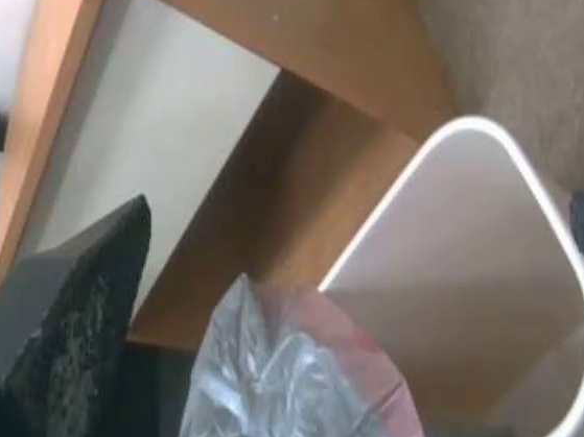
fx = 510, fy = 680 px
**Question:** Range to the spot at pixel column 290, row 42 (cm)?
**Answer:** 44.7cm

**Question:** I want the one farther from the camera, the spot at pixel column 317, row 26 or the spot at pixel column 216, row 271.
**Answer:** the spot at pixel column 216, row 271

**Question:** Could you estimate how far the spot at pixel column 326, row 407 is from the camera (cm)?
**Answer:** 32.0cm

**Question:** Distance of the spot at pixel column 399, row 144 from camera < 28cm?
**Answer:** no

